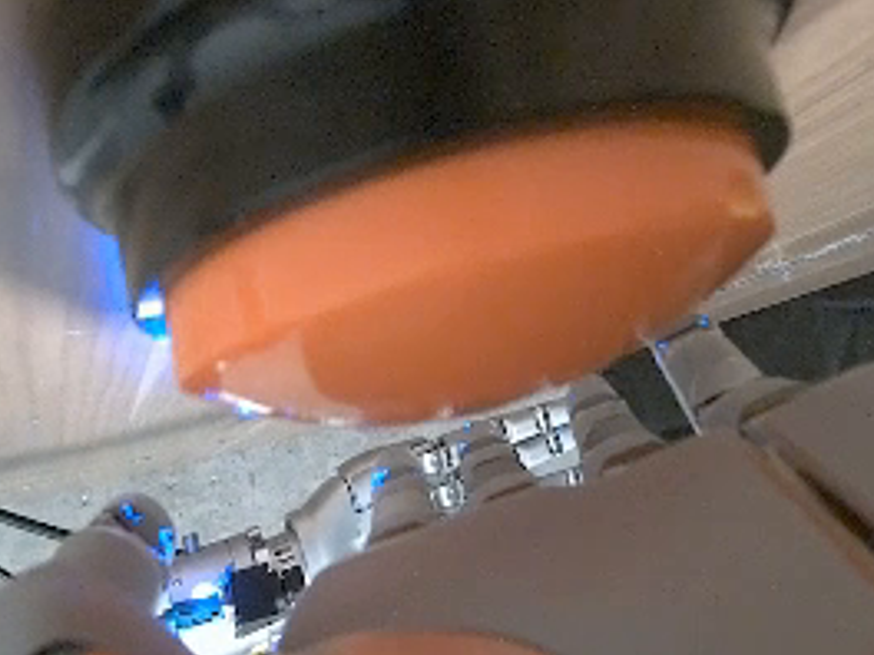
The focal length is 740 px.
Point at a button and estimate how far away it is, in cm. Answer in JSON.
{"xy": [441, 249], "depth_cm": 6.1}
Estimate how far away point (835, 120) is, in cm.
17.8
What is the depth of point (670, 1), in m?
0.06
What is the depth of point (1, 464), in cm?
45.3
